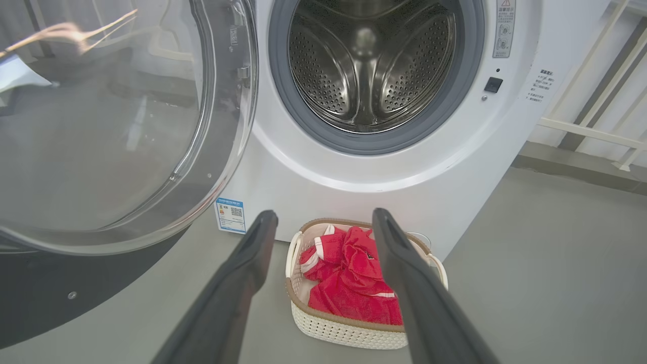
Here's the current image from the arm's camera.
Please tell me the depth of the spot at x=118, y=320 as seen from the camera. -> 418 mm.
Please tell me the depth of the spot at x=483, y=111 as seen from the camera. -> 419 mm.
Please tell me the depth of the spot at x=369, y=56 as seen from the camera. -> 688 mm.
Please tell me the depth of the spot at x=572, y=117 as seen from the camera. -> 1219 mm.
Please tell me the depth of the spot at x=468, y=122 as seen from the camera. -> 434 mm.
